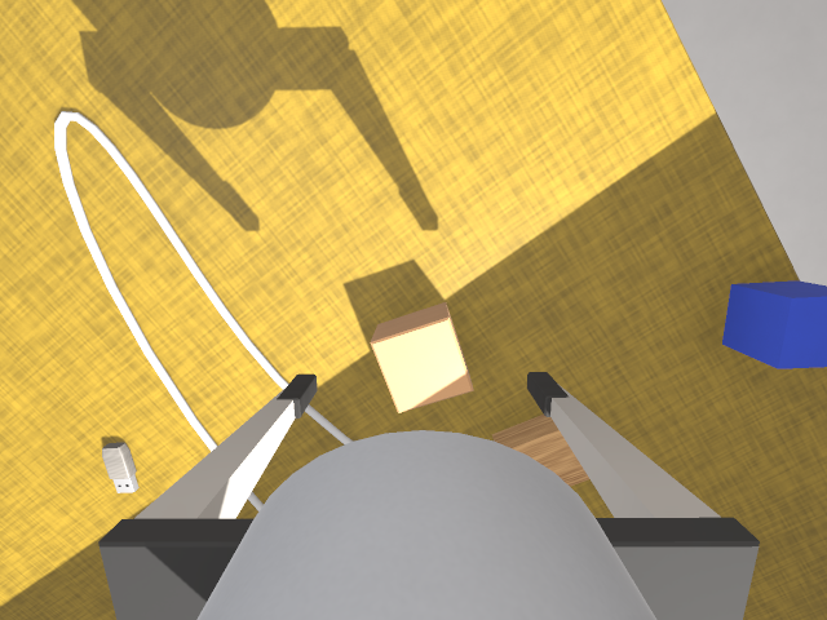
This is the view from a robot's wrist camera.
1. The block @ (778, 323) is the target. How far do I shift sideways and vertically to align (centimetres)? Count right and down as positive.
(17.4, -1.3)
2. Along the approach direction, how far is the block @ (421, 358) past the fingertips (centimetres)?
4.3
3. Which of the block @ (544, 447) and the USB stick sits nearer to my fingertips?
block
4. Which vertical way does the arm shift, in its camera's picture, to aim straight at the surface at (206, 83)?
up
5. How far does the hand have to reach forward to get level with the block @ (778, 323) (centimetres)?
4.2
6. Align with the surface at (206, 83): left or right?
left
